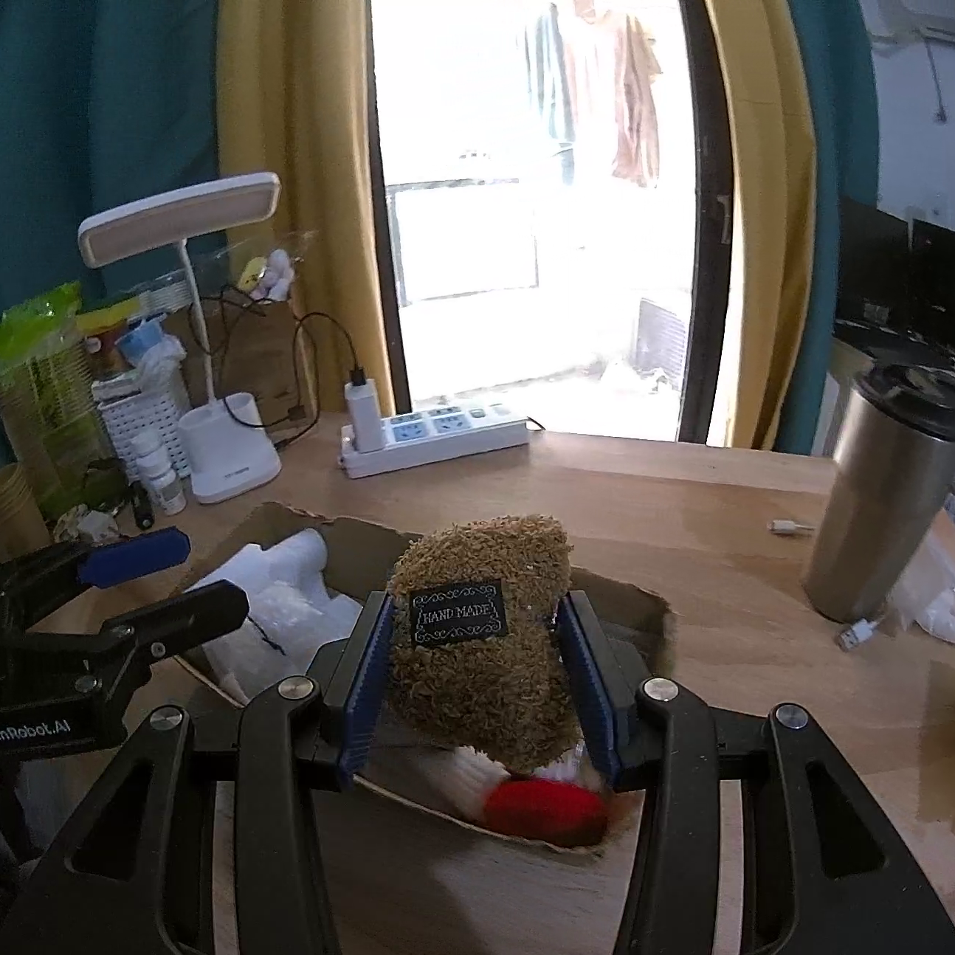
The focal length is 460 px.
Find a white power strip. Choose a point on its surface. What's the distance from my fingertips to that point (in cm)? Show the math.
Where the fingertips would meet: pixel (479, 608), depth ≈ 12.9 cm
White power strip: pixel (418, 438), depth ≈ 44.4 cm
Forward = object depth - fingertip depth = 44.4 - 12.9 = 31.5 cm
Right of the fingertips ≈ -5.7 cm
Down from the fingertips ≈ -8.1 cm
Total distance = sqrt(forward^2 + right^2 + down^2) = sqrt(31.5^2 + (-5.7)^2 + (-8.1)^2) = 33.0 cm
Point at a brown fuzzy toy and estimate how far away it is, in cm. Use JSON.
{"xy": [497, 694], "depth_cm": 9.7}
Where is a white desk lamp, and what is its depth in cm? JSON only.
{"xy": [230, 457], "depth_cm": 44.6}
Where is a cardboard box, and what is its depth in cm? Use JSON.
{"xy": [361, 551], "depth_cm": 27.4}
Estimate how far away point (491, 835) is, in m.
0.118
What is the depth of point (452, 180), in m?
1.338
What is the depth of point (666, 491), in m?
0.385
